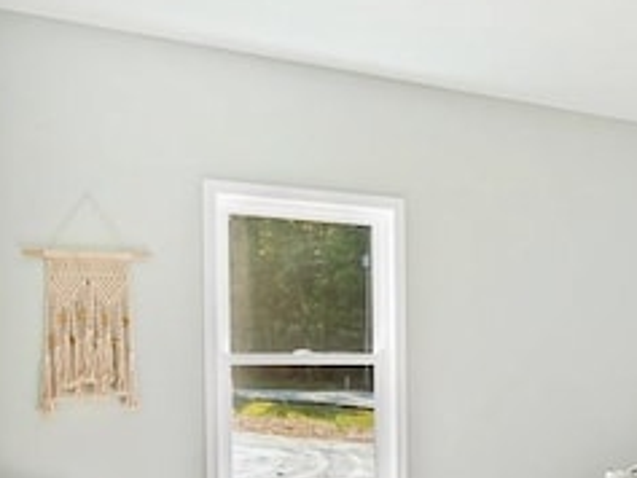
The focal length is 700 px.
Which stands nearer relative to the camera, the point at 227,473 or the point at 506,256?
the point at 227,473

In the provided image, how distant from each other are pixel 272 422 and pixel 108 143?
1.45 meters

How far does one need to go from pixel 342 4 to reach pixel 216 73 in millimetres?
741

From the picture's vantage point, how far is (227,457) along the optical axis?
321 centimetres

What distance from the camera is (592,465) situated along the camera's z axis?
378 cm

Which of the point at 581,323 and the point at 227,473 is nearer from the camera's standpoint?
the point at 227,473

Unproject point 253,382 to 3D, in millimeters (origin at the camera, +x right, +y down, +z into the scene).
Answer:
(-295, 711, 3372)

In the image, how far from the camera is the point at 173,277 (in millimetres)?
3273

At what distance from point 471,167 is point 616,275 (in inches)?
44.8

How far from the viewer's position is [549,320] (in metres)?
3.84

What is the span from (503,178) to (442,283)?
0.72 meters

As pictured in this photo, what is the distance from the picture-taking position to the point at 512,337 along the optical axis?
3.75 meters

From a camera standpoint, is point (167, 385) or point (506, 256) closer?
point (167, 385)

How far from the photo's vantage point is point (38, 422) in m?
2.99

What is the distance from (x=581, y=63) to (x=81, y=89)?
2310mm

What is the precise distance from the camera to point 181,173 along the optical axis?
3.37 meters

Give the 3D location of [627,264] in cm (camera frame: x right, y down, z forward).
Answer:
(188, 17, 410)

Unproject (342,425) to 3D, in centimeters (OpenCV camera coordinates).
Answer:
(13, 97, 350)

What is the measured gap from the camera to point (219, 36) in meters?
3.41

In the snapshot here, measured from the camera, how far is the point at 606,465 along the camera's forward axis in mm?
3809

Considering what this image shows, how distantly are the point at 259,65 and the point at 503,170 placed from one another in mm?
1401
